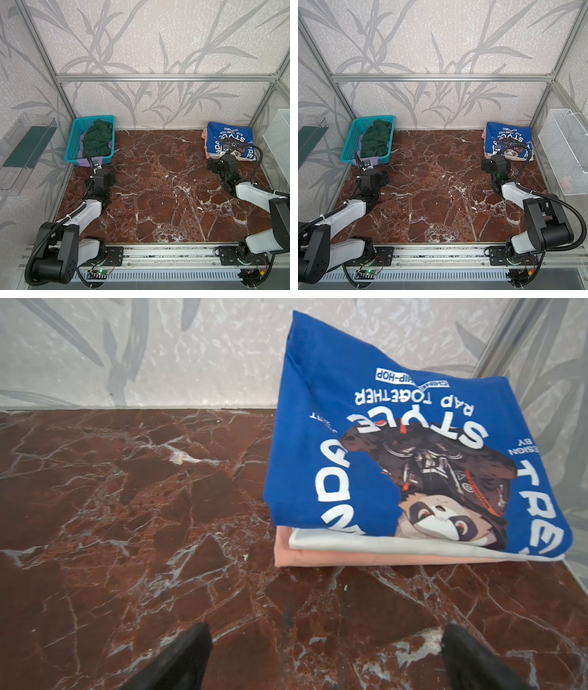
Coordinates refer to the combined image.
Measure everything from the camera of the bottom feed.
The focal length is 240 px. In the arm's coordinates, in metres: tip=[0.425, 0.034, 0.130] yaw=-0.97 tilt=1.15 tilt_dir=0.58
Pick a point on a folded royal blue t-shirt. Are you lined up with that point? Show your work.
Folded royal blue t-shirt: pixel (395, 452)
Where the gripper would land if lowered vertically: (314, 670)
Gap right in the picture ≈ 0.077 m
Gap up in the picture ≈ 0.162 m
Picture right, in the arm's axes = (cos(yaw), sin(yaw)) = (cos(-0.97), sin(-0.97)) = (0.565, -0.825)
Picture up, in the arm's axes = (-sin(yaw), cos(yaw)) = (0.825, 0.565)
Move = gap right · picture right + gap up · picture up = 0.077 · (0.565, -0.825) + 0.162 · (0.825, 0.565) = (0.177, 0.028) m
Target = tip + move = (0.425, 0.034) + (0.177, 0.028) = (0.602, 0.062) m
Length of the move = √(0.177² + 0.028²) = 0.179 m
Lined up (within 0.02 m)? 0.179 ≥ 0.02, so no
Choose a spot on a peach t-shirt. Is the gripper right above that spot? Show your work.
Peach t-shirt: pixel (359, 559)
Where the gripper would land if lowered vertically: (314, 670)
Gap right in the picture ≈ 0.040 m
Gap up in the picture ≈ 0.080 m
Picture right, in the arm's axes = (cos(yaw), sin(yaw)) = (cos(-0.97), sin(-0.97)) = (0.565, -0.825)
Picture up, in the arm's axes = (-sin(yaw), cos(yaw)) = (0.825, 0.565)
Move = gap right · picture right + gap up · picture up = 0.040 · (0.565, -0.825) + 0.080 · (0.825, 0.565) = (0.089, 0.012) m
Target = tip + move = (0.425, 0.034) + (0.089, 0.012) = (0.514, 0.046) m
Length of the move = √(0.089² + 0.012²) = 0.090 m
Lined up (within 0.02 m)? 0.090 ≥ 0.02, so no
